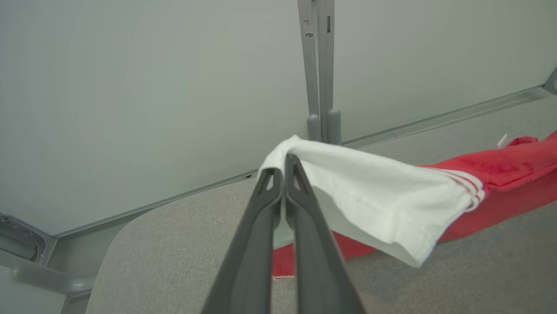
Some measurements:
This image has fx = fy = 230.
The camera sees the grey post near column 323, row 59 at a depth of 56 centimetres.
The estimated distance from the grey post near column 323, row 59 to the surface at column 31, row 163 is 81 centimetres.
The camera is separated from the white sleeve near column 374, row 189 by 12 centimetres.
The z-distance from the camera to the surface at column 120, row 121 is 55 centimetres.
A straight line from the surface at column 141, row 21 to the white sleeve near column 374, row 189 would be 52 centimetres long.
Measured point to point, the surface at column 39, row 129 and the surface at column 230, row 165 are 49 centimetres apart.
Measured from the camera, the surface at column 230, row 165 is 75 centimetres away.
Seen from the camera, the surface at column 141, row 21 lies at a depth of 42 centimetres.
